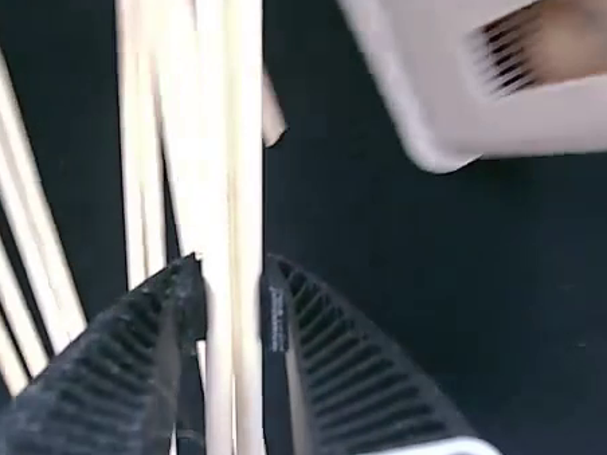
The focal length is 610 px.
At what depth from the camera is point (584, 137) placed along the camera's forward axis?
16.4 cm

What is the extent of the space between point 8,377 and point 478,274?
18.0cm

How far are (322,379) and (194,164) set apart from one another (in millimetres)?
132

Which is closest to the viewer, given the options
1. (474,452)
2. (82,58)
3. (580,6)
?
(474,452)

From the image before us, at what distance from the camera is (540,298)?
262 millimetres

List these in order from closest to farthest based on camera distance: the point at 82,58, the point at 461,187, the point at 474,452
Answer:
the point at 474,452, the point at 82,58, the point at 461,187

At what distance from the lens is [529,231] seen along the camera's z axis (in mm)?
257

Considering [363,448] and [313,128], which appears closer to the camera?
[363,448]

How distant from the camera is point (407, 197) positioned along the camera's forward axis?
0.241 m

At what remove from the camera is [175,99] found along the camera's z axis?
21.2 centimetres

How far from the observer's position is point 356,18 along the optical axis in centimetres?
22.6

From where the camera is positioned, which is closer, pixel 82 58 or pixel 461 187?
pixel 82 58

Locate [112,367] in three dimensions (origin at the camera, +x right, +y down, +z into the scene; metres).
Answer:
(-0.030, 0.022, 0.097)

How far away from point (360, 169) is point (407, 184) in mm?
20

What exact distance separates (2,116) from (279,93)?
96 mm

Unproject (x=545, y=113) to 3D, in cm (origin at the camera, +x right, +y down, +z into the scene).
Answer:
(6.7, -3.2, 17.2)

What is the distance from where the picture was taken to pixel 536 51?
16.5 centimetres

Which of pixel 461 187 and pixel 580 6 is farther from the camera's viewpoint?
pixel 461 187

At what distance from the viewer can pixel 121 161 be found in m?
0.209

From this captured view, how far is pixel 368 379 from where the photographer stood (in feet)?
0.323

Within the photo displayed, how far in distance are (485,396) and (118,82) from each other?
0.623 feet

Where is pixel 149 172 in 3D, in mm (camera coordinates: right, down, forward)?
(-54, -19, 212)

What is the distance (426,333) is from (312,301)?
141 millimetres
